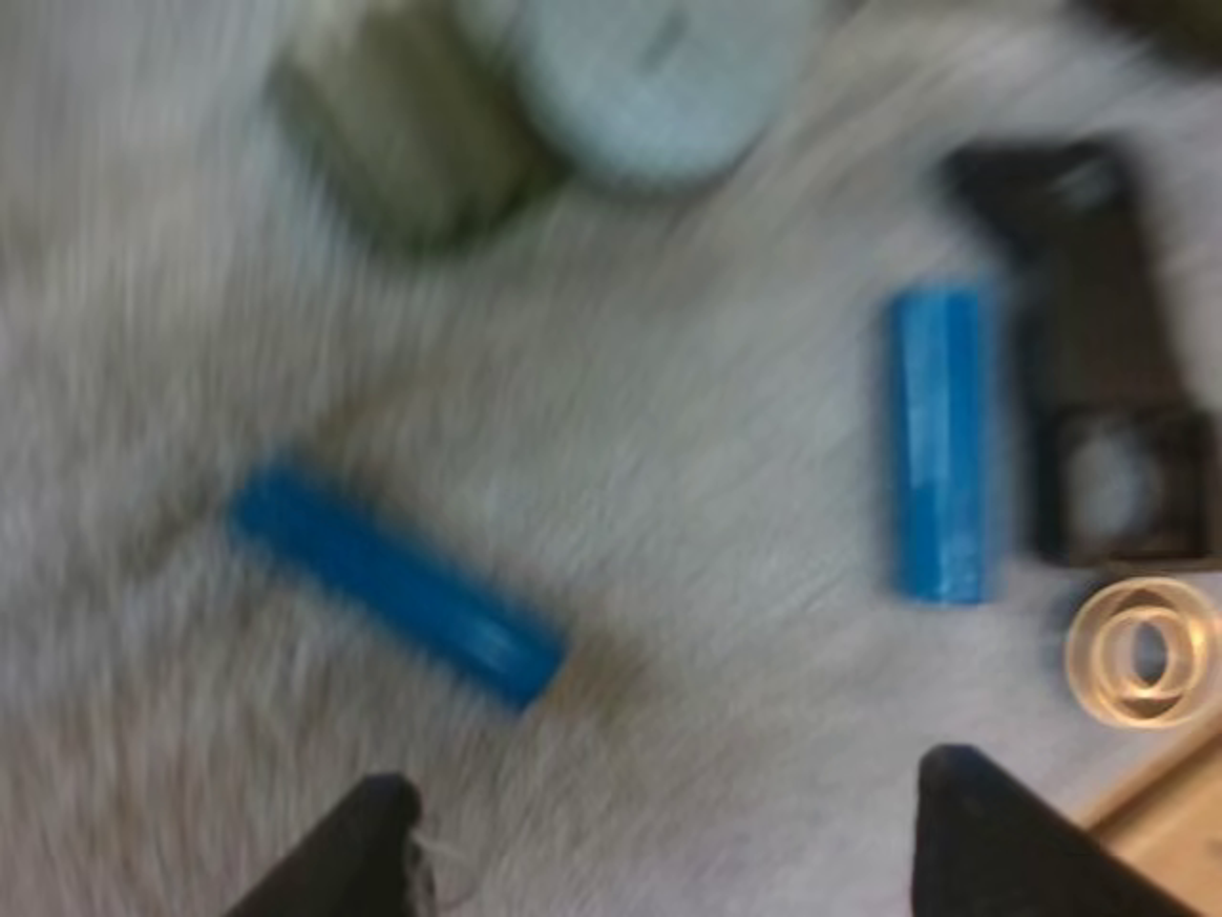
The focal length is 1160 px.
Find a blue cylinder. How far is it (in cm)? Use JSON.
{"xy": [940, 344], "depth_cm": 22.4}
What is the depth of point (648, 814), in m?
0.225
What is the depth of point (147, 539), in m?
0.211
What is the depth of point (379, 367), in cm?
21.8
